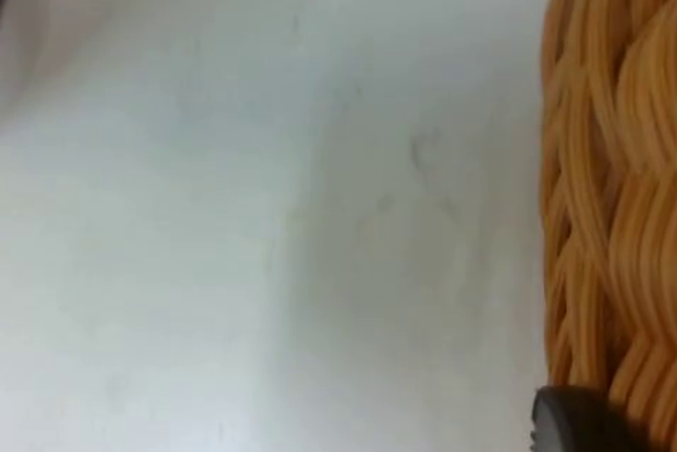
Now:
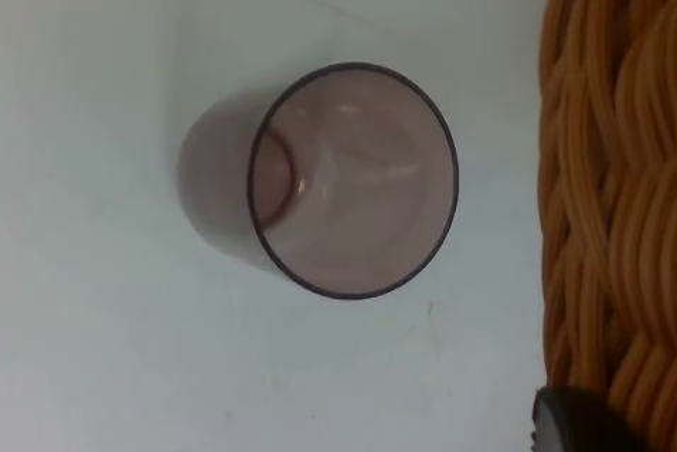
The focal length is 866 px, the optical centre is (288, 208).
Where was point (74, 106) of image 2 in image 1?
out of view
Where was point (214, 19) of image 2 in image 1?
out of view
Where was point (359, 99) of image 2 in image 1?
out of view
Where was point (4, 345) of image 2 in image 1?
out of view
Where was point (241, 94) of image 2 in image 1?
out of view
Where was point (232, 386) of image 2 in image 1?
[18, 426]
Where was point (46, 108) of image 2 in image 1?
out of view
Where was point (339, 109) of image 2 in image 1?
out of view
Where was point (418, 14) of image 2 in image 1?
out of view
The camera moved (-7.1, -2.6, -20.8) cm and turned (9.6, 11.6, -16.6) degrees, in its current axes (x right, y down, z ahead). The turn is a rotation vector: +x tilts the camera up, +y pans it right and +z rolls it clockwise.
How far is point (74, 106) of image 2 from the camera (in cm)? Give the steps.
Same point in image 1: out of view, so can't triangulate
Depth by eye ≈ 32.0 cm
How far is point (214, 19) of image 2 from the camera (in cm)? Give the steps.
Same point in image 1: out of view, so can't triangulate
Depth by eye ≈ 34.0 cm
